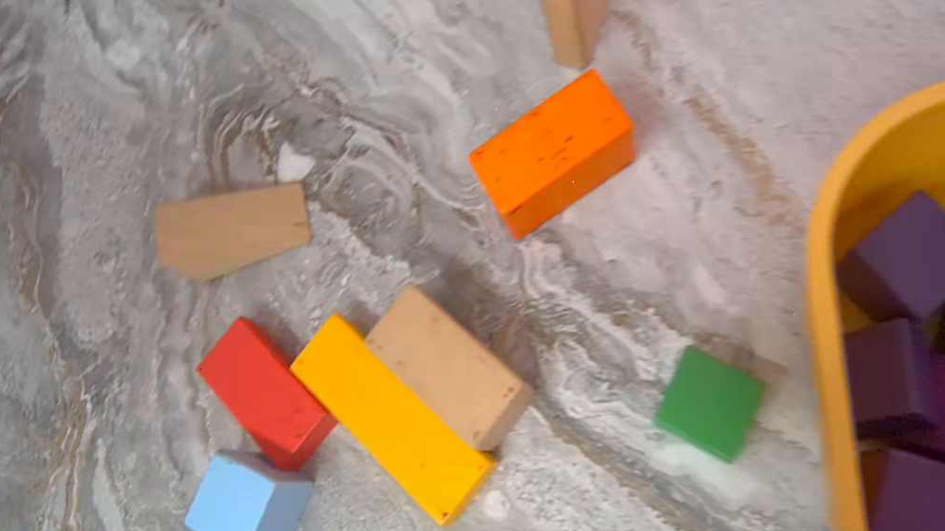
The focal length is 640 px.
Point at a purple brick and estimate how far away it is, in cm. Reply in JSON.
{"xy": [918, 257], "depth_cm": 20.1}
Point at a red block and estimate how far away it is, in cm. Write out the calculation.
Pixel: (247, 375)
Endpoints: (221, 339), (313, 452)
Size in the image = sqrt((313 - 221)^2 + (452 - 339)^2) = 146 px
True size: about 6.3 cm
Distance = focal length * true size / size in the image = 640 * 6.3 / 146 = 27.6 cm
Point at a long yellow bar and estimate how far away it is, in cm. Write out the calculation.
Pixel: (435, 465)
Endpoints: (309, 344), (471, 496)
Size in the image = sqrt((471 - 309)^2 + (496 - 344)^2) = 222 px
True size: about 9.0 cm
Distance = focal length * true size / size in the image = 640 * 9.0 / 222 = 25.9 cm
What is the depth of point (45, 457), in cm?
30.2
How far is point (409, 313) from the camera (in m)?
0.242
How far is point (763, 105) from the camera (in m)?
0.258
